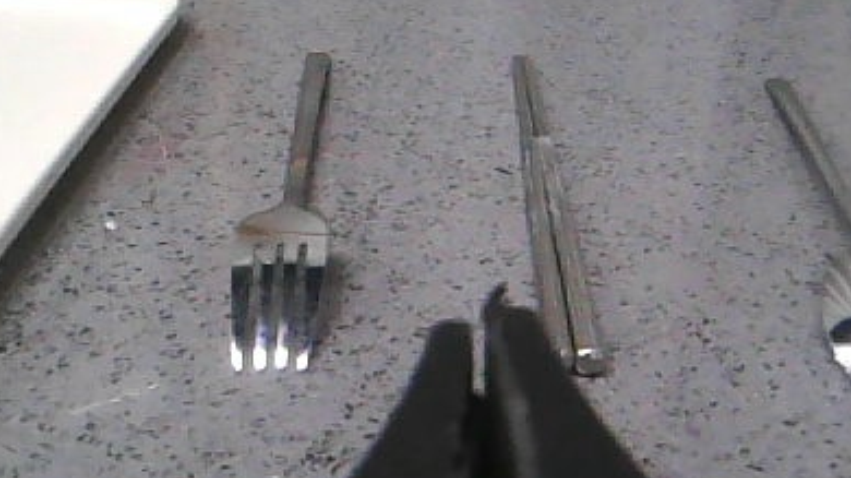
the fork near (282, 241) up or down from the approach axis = Down.
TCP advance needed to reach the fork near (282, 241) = 14.4 centimeters.
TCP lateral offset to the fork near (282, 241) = Left: 5.1 centimeters.
